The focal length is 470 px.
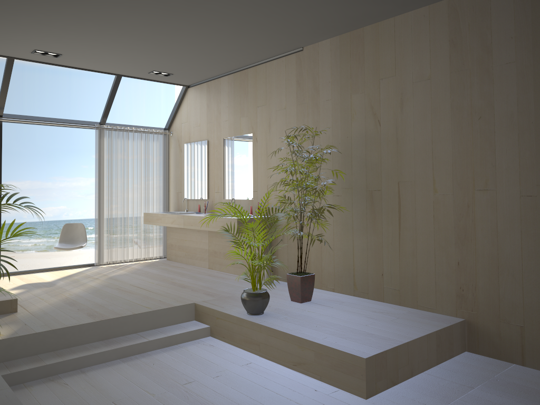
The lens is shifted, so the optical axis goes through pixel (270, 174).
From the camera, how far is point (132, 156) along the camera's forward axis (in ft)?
23.8

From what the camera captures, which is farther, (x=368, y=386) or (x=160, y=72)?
(x=160, y=72)

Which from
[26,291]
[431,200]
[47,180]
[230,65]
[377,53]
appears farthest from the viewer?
[47,180]

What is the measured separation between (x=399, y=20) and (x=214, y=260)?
391 cm

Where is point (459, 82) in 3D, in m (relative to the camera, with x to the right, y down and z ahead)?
(1.62, -0.79, 3.99)

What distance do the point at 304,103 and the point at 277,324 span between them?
8.53ft

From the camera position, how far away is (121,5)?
4.16 metres

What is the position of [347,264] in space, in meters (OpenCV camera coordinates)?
(0.81, 0.94, 4.88)

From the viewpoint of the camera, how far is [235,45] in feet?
17.5

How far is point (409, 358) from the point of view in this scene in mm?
3349

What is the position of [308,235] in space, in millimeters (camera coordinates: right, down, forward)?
(379, 610, 4633)

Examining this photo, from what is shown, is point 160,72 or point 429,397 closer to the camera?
point 429,397

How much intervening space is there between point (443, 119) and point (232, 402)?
9.33 ft

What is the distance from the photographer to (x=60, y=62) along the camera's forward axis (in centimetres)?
595

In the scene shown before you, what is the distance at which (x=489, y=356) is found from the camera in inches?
148

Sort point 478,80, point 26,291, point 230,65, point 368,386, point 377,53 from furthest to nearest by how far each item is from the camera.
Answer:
point 230,65 → point 26,291 → point 377,53 → point 478,80 → point 368,386

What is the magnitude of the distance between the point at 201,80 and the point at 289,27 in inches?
100

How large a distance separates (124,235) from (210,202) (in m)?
1.48

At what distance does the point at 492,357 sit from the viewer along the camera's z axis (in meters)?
3.74

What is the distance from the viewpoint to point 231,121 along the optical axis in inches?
255

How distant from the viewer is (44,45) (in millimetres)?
5247

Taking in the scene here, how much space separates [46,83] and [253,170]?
1276 cm

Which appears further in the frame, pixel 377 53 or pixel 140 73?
pixel 140 73
